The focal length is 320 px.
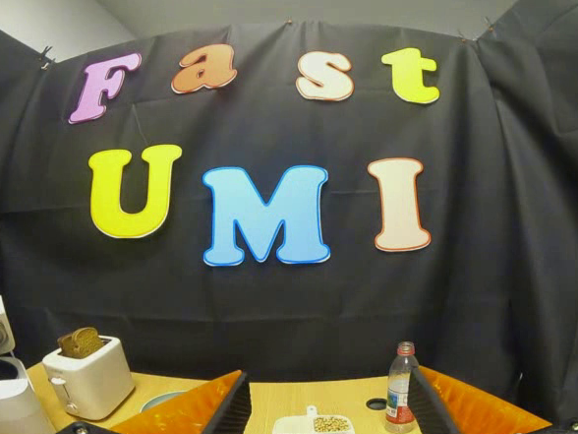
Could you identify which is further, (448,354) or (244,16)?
(244,16)

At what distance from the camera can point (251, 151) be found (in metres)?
0.905

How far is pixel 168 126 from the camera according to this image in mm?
926

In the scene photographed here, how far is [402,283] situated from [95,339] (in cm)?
80.5

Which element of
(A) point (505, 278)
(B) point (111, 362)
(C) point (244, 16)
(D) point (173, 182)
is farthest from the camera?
(C) point (244, 16)

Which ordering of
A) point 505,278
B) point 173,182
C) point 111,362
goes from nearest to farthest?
point 111,362 → point 505,278 → point 173,182

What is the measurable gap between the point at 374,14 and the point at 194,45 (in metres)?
1.048

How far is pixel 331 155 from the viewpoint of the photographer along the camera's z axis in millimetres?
895

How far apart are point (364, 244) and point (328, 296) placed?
0.187m

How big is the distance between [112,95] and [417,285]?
124.0 cm

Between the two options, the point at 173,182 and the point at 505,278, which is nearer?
the point at 505,278

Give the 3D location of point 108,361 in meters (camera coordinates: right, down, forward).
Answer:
(-0.417, 0.348, 0.553)

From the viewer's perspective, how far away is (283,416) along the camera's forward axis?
1.742 ft

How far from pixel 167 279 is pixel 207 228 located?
0.672ft

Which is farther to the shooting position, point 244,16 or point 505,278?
point 244,16

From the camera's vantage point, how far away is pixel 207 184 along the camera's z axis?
2.907ft

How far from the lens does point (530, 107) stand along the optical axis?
700mm

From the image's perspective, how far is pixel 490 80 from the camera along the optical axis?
89.9 cm

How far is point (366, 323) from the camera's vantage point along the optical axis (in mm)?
800

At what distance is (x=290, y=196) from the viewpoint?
0.875 m

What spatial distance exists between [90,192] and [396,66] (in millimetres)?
1135

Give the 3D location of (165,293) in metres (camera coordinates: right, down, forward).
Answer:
(-0.360, 0.240, 0.839)

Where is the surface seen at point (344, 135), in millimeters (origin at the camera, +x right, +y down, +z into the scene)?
(160, -277, 907)
